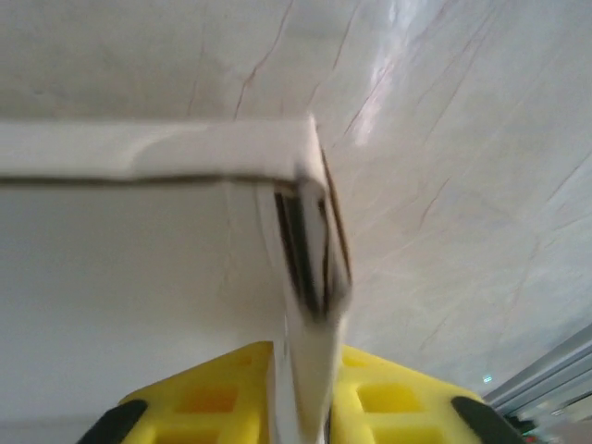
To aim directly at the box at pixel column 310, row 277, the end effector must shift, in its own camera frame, up.
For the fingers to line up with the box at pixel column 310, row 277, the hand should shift 0.3 centimetres right.
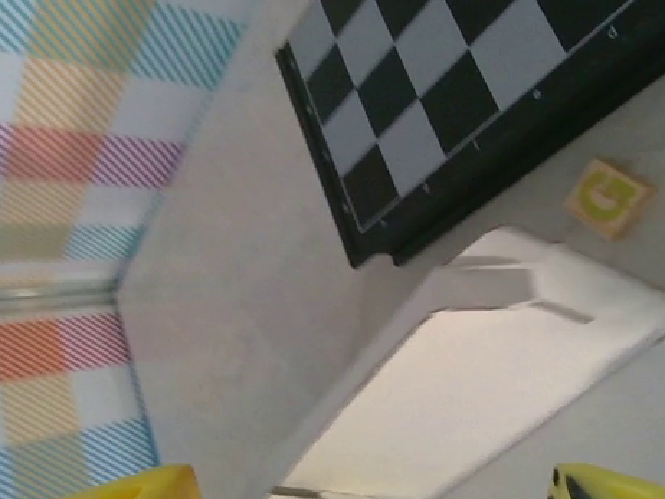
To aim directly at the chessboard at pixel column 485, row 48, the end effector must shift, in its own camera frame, up.
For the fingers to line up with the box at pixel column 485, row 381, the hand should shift 5.5 centimetres right.
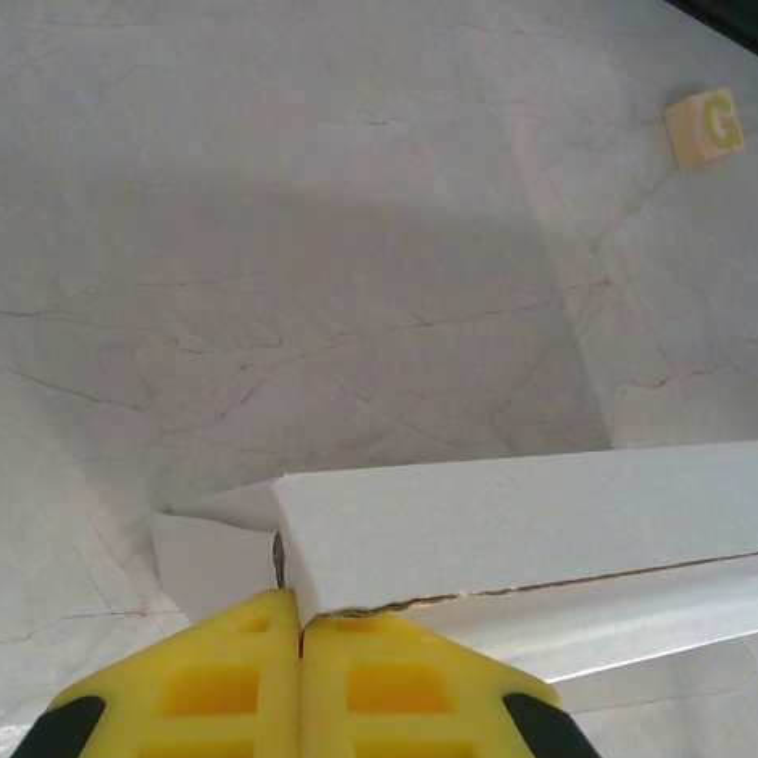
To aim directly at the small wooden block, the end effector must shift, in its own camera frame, up.
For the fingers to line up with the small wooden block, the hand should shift 18.6 centimetres right.
